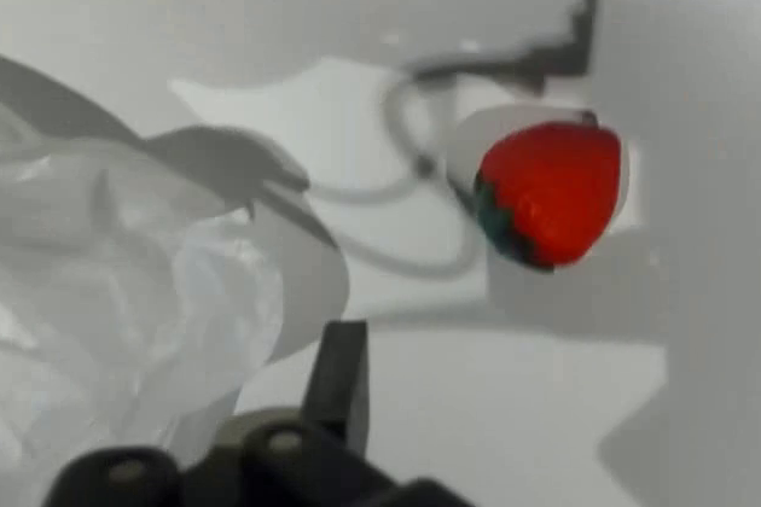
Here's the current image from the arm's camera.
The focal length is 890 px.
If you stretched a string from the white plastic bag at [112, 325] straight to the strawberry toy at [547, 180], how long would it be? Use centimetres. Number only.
14.1
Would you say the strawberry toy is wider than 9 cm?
No
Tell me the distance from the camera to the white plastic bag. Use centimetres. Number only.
27.5
